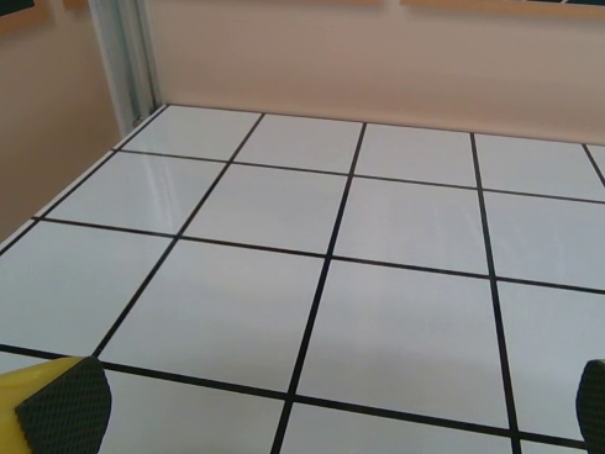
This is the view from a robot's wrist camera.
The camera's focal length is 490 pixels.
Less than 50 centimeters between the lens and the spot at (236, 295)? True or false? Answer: True.
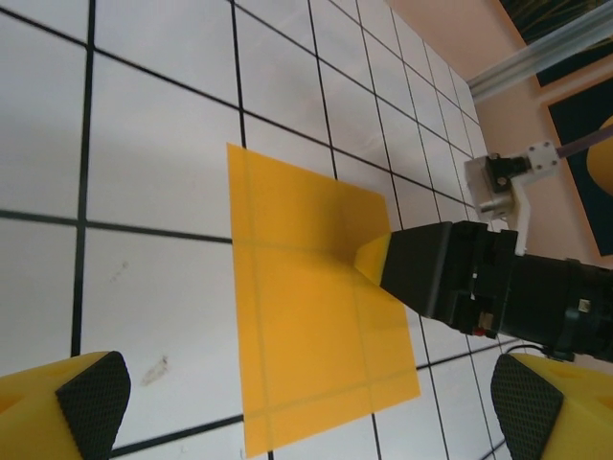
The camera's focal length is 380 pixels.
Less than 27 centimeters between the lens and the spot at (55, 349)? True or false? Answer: True.
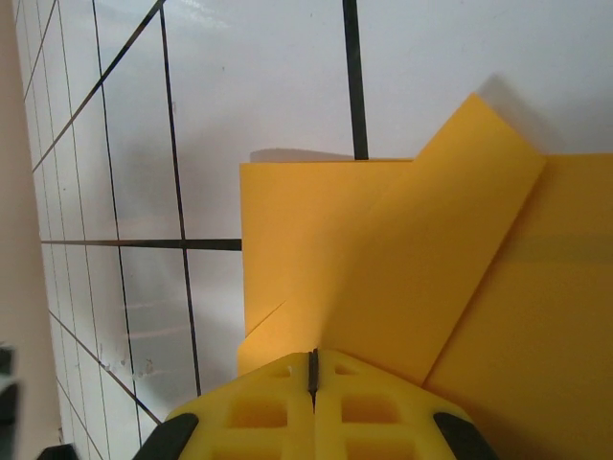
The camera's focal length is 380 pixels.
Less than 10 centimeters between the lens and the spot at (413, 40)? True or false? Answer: True.
